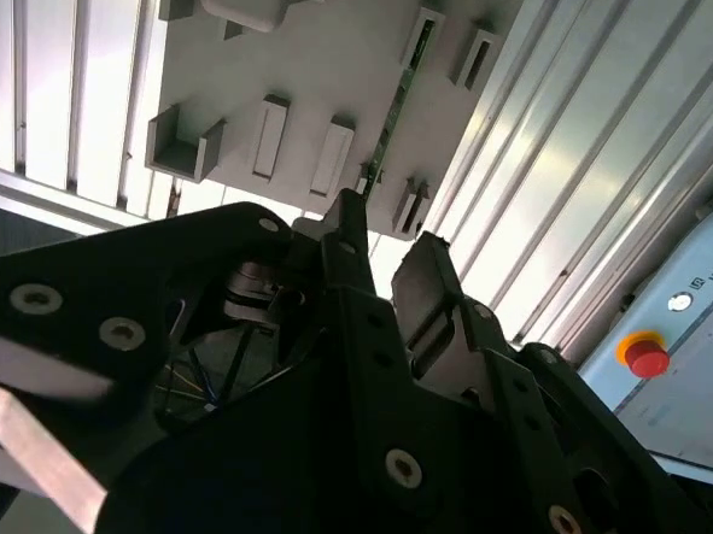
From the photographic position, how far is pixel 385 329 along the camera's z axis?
89 mm

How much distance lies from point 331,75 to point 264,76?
44 millimetres

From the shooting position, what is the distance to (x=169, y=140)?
33.0cm

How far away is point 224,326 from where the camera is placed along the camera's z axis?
0.10 meters

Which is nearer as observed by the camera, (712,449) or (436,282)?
(436,282)

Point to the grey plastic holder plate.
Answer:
[334, 50]

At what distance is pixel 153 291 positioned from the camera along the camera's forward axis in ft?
0.26

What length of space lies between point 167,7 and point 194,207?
0.15 m

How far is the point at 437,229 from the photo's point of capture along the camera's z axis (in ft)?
1.25

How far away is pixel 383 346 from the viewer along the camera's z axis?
84 millimetres

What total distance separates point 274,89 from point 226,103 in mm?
35

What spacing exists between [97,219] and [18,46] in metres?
0.13

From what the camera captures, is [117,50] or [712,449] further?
[712,449]

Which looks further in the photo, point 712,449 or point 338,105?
point 712,449

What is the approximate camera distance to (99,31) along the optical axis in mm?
314

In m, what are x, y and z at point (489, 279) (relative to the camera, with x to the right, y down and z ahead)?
(0.112, 0.010, 0.403)

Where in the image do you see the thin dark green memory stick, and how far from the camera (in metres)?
[389, 122], 0.327 metres

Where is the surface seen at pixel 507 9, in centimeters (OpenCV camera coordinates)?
(9.2, -15.7, 28.8)

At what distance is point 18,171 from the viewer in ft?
1.22
